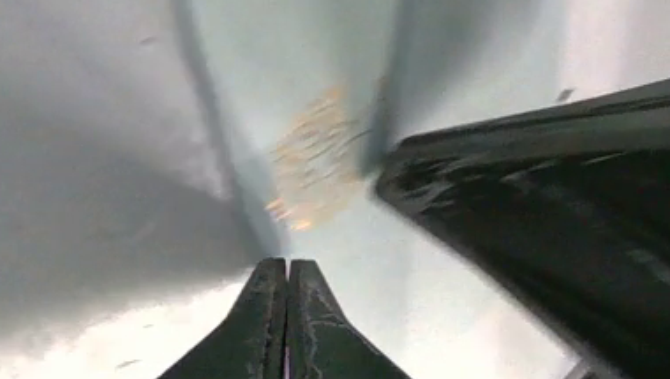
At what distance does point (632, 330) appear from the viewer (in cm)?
15.1

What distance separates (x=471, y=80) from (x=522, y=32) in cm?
2.2

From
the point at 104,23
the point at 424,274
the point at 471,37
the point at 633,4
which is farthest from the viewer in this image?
the point at 633,4

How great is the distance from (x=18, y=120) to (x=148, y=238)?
0.04 metres

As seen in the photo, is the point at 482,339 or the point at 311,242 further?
the point at 482,339

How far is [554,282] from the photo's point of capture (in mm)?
157

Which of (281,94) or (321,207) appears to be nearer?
(281,94)

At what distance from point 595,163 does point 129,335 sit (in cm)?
9.3

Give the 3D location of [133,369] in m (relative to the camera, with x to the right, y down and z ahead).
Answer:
(-0.038, 0.034, 0.142)

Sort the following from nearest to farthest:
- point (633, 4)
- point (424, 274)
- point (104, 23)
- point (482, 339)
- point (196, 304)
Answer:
point (104, 23), point (196, 304), point (424, 274), point (633, 4), point (482, 339)

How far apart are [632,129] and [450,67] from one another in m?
0.05

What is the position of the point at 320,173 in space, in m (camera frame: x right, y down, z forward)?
(-0.003, -0.003, 0.158)

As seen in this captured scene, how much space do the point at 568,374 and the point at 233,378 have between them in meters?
0.34

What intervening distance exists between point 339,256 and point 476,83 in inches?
2.19

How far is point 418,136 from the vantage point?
16.8 cm

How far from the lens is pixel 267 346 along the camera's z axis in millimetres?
101

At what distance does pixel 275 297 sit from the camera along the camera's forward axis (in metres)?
0.12

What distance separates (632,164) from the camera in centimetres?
14.3

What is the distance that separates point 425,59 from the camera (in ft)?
0.55

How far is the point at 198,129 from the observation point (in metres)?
0.13

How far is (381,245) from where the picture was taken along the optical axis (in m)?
0.19

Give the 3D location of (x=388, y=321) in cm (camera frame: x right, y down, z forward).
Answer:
(1.5, 3.7, 21.5)

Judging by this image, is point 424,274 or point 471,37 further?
point 424,274
